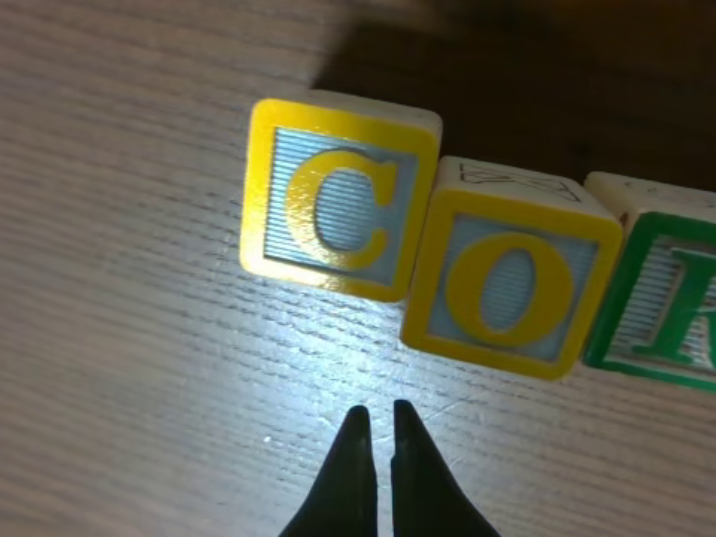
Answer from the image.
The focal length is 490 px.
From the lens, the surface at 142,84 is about 108 mm away.
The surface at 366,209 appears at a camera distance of 77 mm.
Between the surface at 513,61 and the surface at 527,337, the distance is 53 mm.
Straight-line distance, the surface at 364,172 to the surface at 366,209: 6 mm.
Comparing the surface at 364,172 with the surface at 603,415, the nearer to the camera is the surface at 364,172.
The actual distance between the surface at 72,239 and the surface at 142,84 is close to 46 mm.
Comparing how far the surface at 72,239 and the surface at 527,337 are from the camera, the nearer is the surface at 527,337.
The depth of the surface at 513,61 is 92 mm.
